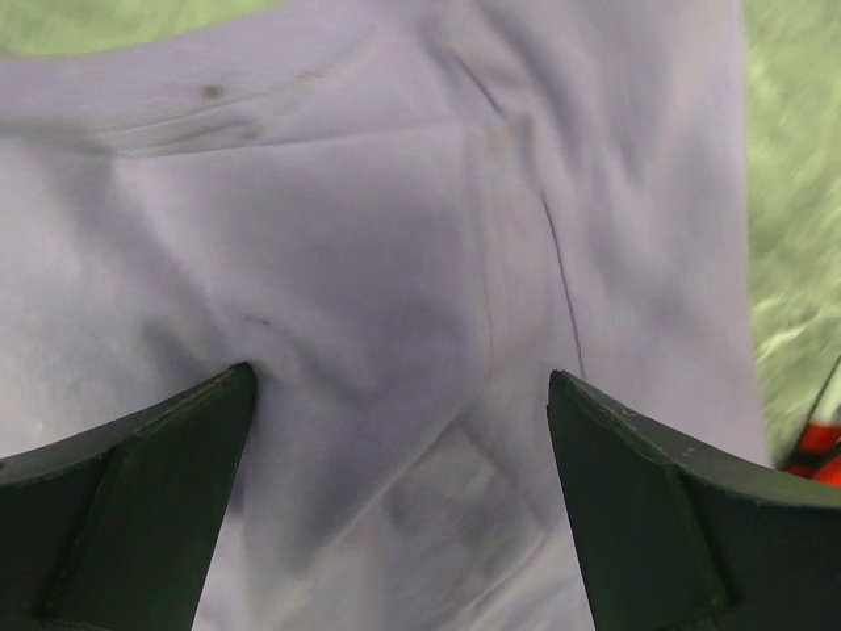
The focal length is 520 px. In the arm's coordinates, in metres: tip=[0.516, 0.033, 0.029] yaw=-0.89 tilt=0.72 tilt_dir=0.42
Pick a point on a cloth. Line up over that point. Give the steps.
Cloth: pixel (413, 207)
Going straight down, the gripper lands at: (394, 373)
Error right in the image ≈ 0.006 m
Error up in the image ≈ 0.049 m
Image right, in the arm's axes = (cos(yaw), sin(yaw)) = (cos(-0.89), sin(-0.89)) = (0.629, -0.777)
Image up, in the arm's axes = (-sin(yaw), cos(yaw)) = (0.777, 0.629)
Move = error right × image right + error up × image up = 0.006 × (0.629, -0.777) + 0.049 × (0.777, 0.629) = (0.042, 0.026) m
Goal = tip + move = (0.516, 0.033) + (0.042, 0.026) = (0.558, 0.059) m
Distance to move = √(0.042² + 0.026²) = 0.049 m
Lined up before moving (within 0.02 m)? 0.049 ≥ 0.02, so no
